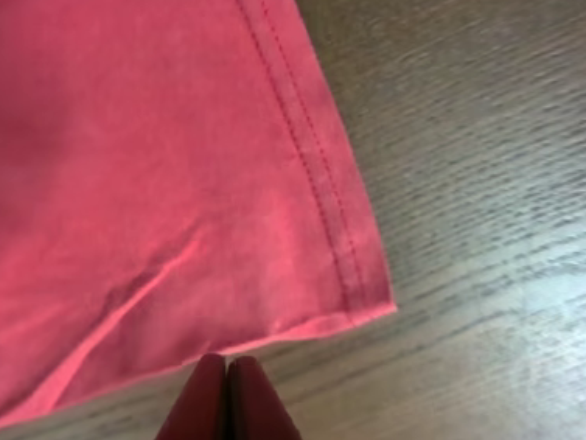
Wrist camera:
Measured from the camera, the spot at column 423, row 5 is 15.3 cm away.
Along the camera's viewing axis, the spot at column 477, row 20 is 15.6 cm out.
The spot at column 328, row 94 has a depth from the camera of 15.8 cm.
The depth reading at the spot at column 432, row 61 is 15.8 cm.
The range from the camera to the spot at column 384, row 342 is 18.6 cm.
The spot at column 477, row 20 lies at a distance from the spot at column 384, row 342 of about 11.0 cm.
